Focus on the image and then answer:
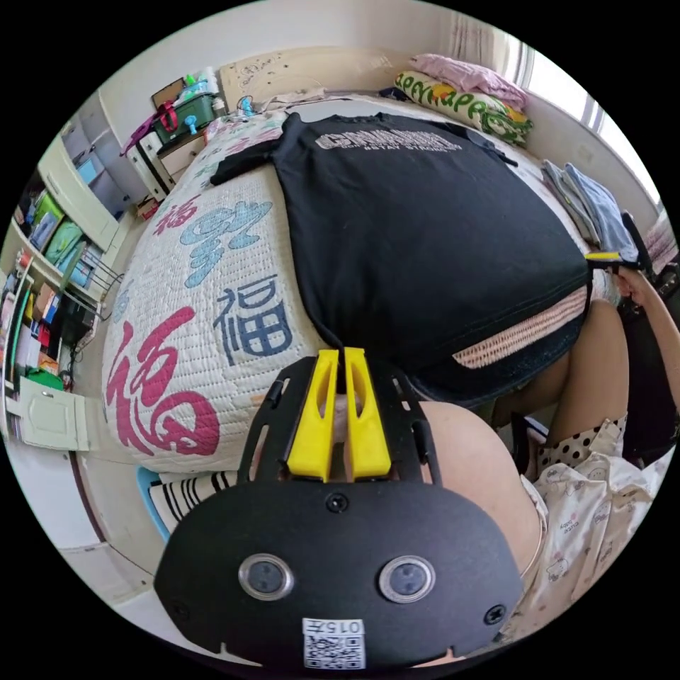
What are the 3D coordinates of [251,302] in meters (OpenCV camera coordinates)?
(-0.099, -0.047, 0.195)

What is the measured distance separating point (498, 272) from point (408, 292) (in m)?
0.128

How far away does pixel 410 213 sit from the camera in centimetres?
21.6

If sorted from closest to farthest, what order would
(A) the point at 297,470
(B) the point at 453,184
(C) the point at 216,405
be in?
(A) the point at 297,470, (C) the point at 216,405, (B) the point at 453,184

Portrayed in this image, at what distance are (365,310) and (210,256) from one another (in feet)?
0.762

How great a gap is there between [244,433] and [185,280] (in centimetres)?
21.5

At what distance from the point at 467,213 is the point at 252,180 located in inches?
15.71

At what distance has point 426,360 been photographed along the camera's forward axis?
0.174 m

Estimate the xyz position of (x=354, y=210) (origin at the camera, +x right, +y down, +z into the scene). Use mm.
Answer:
(13, -177, 223)

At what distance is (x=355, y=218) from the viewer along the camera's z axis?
218mm

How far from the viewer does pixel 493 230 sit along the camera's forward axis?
8.15 inches

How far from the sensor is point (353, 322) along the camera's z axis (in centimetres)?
18.3

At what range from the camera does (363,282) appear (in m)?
0.188

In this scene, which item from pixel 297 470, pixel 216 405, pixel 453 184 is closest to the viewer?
pixel 297 470

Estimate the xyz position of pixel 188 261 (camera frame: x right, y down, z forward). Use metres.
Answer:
(-0.231, -0.127, 0.223)

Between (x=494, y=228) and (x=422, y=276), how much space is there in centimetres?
17.4

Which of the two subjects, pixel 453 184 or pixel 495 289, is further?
pixel 453 184

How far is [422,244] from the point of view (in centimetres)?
19.9

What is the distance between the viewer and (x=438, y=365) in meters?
0.183

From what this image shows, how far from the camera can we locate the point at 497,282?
181mm

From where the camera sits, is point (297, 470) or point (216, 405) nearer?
point (297, 470)

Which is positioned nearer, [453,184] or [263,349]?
[263,349]

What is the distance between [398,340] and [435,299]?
0.057 metres
